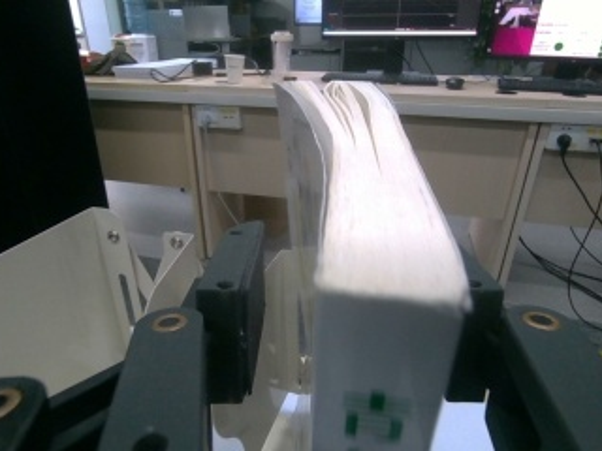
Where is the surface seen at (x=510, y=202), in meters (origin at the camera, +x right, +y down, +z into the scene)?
(0.717, -0.081, 1.405)

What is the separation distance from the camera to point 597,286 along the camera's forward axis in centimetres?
163.1

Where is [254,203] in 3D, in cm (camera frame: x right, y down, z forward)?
(-21.9, -10.2, 193.8)

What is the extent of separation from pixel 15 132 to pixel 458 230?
6.244ft

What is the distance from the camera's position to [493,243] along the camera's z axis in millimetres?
1561

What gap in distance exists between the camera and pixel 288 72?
1.710m

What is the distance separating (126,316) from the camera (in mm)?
325

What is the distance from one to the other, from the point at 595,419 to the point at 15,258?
0.273 metres

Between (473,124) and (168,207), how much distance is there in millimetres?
1737

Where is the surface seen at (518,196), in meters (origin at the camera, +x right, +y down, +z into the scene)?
(0.734, -0.099, 1.388)

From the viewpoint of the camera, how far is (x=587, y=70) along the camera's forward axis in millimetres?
1516

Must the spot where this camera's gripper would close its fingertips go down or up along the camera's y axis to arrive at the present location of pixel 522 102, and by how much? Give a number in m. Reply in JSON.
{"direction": "up", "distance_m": 0.387}

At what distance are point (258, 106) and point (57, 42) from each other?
0.626 metres

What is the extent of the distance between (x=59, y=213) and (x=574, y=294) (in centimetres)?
193.2

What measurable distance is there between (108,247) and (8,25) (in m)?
1.217

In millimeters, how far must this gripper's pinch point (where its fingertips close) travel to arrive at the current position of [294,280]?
165

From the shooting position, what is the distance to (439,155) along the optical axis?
1387mm

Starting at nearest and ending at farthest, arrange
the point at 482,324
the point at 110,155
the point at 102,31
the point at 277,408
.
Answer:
the point at 482,324 → the point at 277,408 → the point at 110,155 → the point at 102,31

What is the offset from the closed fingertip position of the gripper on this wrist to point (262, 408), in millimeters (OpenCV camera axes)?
(-35, 124, 178)

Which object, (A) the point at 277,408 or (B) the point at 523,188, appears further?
(B) the point at 523,188

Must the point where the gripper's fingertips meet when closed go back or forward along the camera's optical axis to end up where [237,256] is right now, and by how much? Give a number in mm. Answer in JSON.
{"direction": "back", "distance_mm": 27}

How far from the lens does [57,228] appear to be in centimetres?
25.9

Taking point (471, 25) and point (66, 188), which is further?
point (471, 25)

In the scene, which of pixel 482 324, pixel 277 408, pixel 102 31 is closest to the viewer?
pixel 482 324

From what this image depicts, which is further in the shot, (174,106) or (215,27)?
(215,27)

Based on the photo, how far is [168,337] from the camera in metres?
0.064

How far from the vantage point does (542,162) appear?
132.3 centimetres
